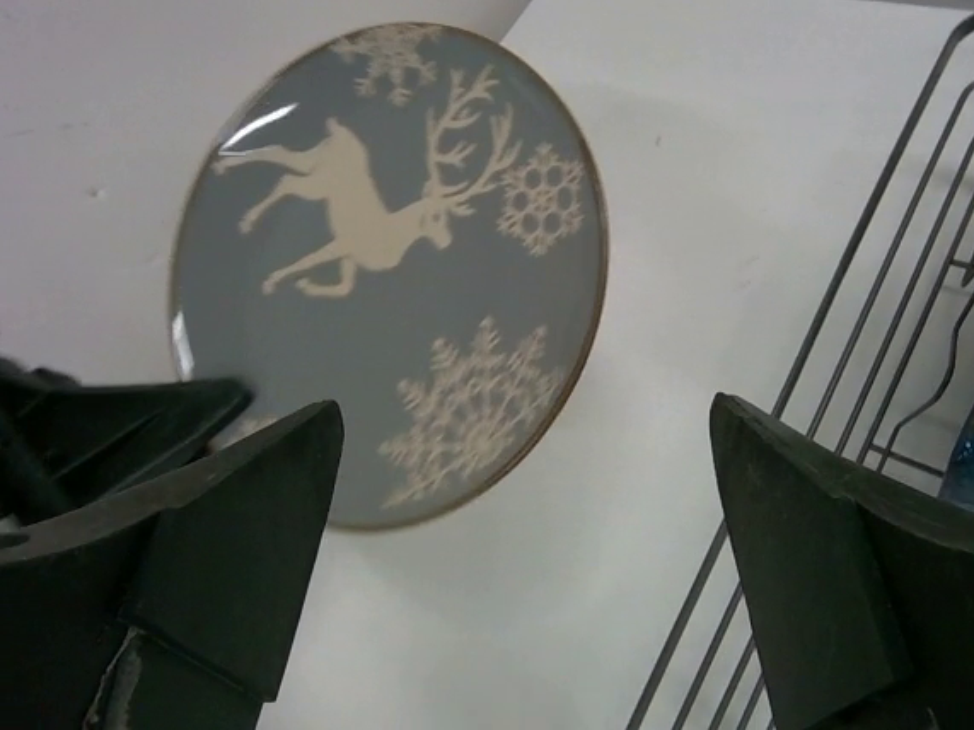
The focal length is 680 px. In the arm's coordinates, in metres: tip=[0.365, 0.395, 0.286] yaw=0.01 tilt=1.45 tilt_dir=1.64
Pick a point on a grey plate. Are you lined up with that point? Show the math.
Grey plate: at (393, 244)
Where the gripper would land if lowered straight down: (768, 597)
Offset right in the picture ≈ -0.076 m
Offset up in the picture ≈ 0.099 m
Picture right, in the arm's axes = (cos(yaw), sin(yaw)) = (cos(0.01), sin(0.01)) = (1.000, 0.010)
Picture up, in the arm's axes = (-sin(yaw), cos(yaw)) = (-0.010, 1.000)
Move = offset right × picture right + offset up × picture up = -0.076 × (1.000, 0.010) + 0.099 × (-0.010, 1.000) = (-0.077, 0.098) m
New position = tip + move = (0.365, 0.395) + (-0.077, 0.098) = (0.288, 0.493) m
Length of the move = √((-0.077)² + 0.098²) = 0.125 m
Lined up (within 0.02 m)? 0.125 ≥ 0.02, so no
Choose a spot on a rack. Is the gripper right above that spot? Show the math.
Rack: at (952, 248)
Where the gripper would land if lowered straight down: (768, 597)
Offset right in the picture ≈ 0.133 m
Offset up in the picture ≈ 0.163 m
Picture right, in the arm's axes = (cos(yaw), sin(yaw)) = (cos(0.01), sin(0.01)) = (1.000, 0.010)
Picture up, in the arm's axes = (-sin(yaw), cos(yaw)) = (-0.010, 1.000)
Move = offset right × picture right + offset up × picture up = 0.133 × (1.000, 0.010) + 0.163 × (-0.010, 1.000) = (0.131, 0.164) m
New position = tip + move = (0.365, 0.395) + (0.131, 0.164) = (0.496, 0.559) m
Length of the move = √(0.131² + 0.164²) = 0.210 m
Lined up (within 0.02 m)? 0.210 ≥ 0.02, so no
